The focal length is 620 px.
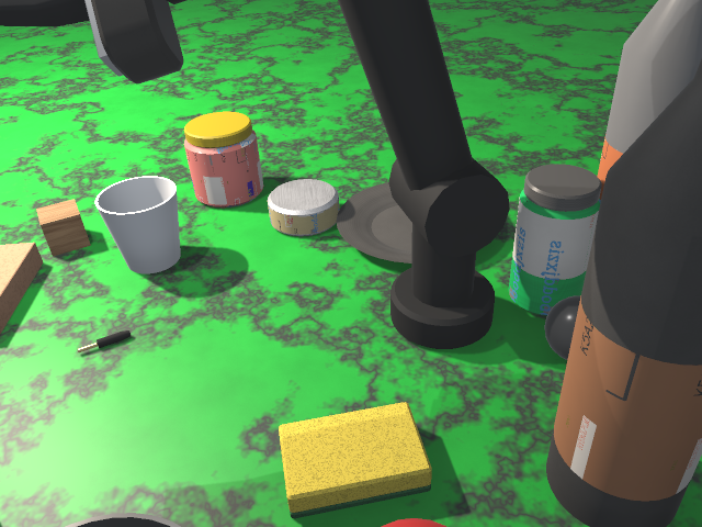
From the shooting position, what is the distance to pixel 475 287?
57.0cm

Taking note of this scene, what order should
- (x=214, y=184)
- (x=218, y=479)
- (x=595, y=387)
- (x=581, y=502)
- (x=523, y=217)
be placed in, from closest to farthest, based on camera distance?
(x=595, y=387)
(x=581, y=502)
(x=218, y=479)
(x=523, y=217)
(x=214, y=184)

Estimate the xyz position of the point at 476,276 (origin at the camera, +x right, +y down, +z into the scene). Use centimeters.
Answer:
(11.9, 1.2, 58.4)

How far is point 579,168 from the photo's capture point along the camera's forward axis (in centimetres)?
54.8

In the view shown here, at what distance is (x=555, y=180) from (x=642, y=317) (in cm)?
24.5

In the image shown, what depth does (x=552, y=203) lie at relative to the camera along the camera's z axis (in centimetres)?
51.6

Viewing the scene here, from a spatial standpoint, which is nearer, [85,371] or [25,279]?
[85,371]

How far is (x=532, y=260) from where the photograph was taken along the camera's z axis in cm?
55.3

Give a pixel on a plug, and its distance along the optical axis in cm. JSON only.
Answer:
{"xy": [106, 340], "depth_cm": 57.7}

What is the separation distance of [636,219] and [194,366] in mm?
396

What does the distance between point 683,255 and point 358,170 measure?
1.980 ft

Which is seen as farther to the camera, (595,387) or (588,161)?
(588,161)

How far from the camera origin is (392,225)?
72.5 cm

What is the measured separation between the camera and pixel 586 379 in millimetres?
360

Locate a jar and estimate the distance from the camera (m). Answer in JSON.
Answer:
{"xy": [223, 159], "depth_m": 0.744}

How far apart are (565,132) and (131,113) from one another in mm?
725

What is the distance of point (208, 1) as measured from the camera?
5.874 ft

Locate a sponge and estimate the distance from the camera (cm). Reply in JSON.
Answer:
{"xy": [352, 459], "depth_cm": 43.3}

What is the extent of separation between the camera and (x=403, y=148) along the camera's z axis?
0.462m

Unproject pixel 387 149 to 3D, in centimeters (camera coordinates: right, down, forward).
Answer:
(5.4, -16.6, 90.5)
